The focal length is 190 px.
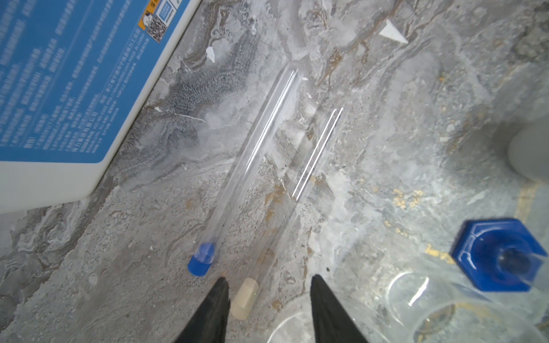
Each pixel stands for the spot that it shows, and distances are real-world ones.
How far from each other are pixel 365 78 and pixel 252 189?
0.354 feet

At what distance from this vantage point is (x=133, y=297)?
6.65 inches

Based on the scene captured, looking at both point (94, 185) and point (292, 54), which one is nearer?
point (292, 54)

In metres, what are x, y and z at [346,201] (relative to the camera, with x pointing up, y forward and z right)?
(-0.016, 0.133, 0.054)

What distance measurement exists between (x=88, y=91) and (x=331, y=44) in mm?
161

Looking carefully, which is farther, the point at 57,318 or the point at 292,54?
the point at 57,318

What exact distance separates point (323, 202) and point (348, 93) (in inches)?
2.88

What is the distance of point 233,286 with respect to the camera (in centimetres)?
15.0

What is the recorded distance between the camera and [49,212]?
0.622ft

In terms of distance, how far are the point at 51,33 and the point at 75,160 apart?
79mm

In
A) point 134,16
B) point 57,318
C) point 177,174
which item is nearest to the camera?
point 134,16

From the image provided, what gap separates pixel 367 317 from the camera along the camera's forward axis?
5.12 inches

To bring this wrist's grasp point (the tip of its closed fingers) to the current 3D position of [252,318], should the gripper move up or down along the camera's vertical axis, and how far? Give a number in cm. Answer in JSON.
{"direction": "down", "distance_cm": 5.0}

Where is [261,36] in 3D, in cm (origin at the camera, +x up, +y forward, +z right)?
(10.0, 14.6, -0.6)

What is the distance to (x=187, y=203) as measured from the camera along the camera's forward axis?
15.8cm

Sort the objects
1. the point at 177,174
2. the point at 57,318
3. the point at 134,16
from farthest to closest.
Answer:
1. the point at 57,318
2. the point at 177,174
3. the point at 134,16

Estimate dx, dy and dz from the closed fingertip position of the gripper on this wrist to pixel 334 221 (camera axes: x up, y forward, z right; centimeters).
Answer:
(2.1, 4.1, 4.7)

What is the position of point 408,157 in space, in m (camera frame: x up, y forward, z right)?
(0.012, 0.125, 0.092)

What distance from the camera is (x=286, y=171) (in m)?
0.142

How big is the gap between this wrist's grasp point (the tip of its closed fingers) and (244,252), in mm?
57

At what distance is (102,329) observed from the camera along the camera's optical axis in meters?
0.176

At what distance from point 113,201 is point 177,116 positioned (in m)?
0.094

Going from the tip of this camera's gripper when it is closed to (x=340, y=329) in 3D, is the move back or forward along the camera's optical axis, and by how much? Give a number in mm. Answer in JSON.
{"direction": "back", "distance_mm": 32}

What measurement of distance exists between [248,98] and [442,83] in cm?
12.9

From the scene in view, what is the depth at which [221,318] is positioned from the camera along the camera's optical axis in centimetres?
8.0

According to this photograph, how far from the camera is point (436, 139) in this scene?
0.122 m

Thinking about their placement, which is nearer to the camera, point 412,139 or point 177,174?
point 412,139
